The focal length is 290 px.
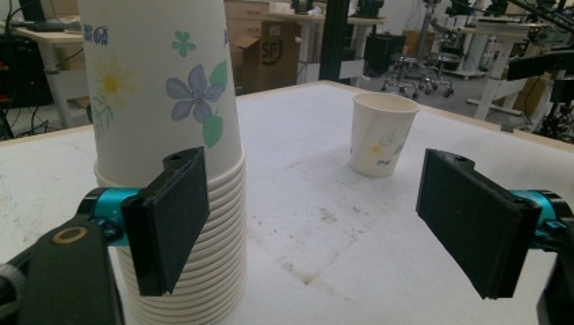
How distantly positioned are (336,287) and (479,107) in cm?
274.0

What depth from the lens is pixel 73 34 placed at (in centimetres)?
119.6

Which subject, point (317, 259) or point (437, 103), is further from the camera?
point (437, 103)

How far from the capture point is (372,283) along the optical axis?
0.20 metres

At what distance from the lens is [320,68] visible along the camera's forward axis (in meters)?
1.52

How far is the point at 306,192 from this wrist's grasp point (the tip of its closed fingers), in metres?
0.19

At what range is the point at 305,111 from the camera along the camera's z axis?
0.52m

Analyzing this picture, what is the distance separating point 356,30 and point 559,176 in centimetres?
261.0

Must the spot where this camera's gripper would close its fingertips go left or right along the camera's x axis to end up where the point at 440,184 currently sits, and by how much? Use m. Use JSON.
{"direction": "right", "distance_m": 0.039}

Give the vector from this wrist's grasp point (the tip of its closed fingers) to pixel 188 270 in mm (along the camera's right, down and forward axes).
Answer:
(-59, 47, 33)

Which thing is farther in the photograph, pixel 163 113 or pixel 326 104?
pixel 326 104

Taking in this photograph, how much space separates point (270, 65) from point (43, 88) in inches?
68.10

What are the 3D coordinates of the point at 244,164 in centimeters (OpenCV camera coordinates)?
(-2.2, 0.1, 15.2)

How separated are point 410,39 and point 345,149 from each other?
16.667 ft

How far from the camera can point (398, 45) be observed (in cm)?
417.1

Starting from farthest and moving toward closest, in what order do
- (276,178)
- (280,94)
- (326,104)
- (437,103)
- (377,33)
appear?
(377,33) > (437,103) > (280,94) > (326,104) > (276,178)

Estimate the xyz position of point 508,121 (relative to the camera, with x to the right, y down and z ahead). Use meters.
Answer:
(1.975, -0.366, 2.602)

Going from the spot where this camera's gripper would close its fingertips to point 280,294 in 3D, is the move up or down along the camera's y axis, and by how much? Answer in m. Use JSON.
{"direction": "down", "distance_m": 0.080}

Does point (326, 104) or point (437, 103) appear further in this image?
point (437, 103)

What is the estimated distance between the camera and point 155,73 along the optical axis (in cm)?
10.5

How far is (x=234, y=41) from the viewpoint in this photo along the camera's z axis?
2719mm

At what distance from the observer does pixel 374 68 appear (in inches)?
159.19

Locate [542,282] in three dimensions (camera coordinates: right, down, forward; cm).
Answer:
(18.8, 8.9, 21.5)

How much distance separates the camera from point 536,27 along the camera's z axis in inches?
48.78

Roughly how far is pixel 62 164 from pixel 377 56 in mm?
4181

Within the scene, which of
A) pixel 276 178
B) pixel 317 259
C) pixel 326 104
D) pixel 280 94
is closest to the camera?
pixel 317 259

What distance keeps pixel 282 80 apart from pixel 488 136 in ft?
7.96
